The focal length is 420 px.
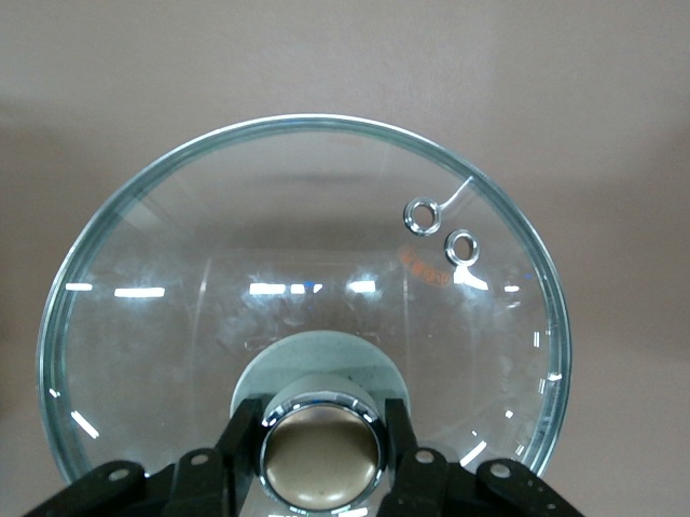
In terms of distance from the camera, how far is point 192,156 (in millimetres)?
193

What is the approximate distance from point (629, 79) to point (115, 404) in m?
0.43

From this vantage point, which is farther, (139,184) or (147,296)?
(147,296)

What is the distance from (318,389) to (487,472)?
58 mm

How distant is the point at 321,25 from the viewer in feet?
1.05

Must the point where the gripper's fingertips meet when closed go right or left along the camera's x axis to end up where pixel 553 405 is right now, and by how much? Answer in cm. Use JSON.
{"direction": "right", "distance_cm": 11.1}

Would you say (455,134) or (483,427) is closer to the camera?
(483,427)

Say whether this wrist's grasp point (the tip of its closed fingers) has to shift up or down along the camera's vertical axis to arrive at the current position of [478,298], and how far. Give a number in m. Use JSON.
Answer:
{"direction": "up", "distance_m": 0.042}

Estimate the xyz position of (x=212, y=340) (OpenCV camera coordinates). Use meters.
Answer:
(-0.073, 0.042, 0.226)

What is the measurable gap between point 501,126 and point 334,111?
137 mm

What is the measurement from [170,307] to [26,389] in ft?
0.94

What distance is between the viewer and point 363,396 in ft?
0.47

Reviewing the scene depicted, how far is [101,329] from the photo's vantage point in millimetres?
209

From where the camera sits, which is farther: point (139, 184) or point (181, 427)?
point (181, 427)

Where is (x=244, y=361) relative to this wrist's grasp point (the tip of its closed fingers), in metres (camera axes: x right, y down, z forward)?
(-0.048, -0.007, 0.069)

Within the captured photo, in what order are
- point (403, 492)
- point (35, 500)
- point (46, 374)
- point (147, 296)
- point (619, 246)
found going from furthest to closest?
1. point (35, 500)
2. point (619, 246)
3. point (147, 296)
4. point (46, 374)
5. point (403, 492)

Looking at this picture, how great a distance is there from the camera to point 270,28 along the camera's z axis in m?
0.32

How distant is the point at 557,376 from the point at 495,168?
200 mm

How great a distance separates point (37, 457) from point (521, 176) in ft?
1.73

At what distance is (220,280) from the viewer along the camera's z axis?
21.7 cm

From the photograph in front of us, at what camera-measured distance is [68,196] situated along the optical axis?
34.6 cm

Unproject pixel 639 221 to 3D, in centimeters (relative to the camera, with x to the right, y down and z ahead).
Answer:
(25.6, -3.7, 36.4)

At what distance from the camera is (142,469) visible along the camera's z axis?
110 mm

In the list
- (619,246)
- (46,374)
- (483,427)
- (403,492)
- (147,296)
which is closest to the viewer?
(403,492)

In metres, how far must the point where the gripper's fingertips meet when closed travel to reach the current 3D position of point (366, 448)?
0.03

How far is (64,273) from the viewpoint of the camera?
0.581ft

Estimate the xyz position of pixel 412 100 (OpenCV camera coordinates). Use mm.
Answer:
(51, -130, 334)
